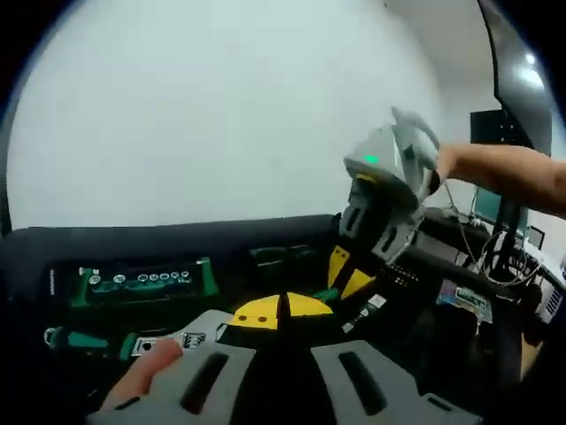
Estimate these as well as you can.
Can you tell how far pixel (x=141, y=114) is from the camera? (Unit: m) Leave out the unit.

0.256

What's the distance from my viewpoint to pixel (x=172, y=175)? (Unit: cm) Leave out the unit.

33.7

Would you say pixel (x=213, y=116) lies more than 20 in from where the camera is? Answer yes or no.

No

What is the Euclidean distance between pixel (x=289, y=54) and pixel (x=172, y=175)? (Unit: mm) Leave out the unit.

441

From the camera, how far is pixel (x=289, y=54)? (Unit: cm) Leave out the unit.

38.3

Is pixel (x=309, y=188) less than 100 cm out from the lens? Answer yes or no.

Yes

